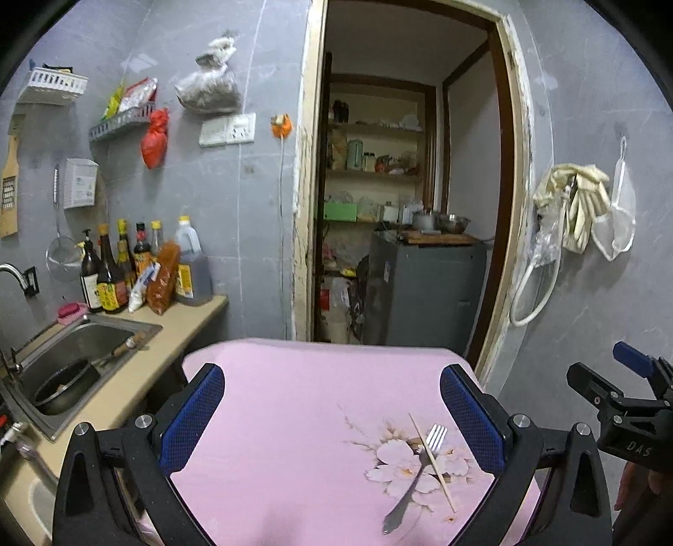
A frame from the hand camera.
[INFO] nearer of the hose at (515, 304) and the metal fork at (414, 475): the metal fork
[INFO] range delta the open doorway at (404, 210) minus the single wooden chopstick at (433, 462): 1.557 m
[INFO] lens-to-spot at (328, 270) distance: 2.022 m
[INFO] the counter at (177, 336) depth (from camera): 0.513 m
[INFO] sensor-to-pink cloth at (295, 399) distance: 0.377 m
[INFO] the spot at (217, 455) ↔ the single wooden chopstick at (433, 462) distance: 0.280 m
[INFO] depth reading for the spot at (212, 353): 0.441 m
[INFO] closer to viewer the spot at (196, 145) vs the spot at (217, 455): the spot at (217, 455)
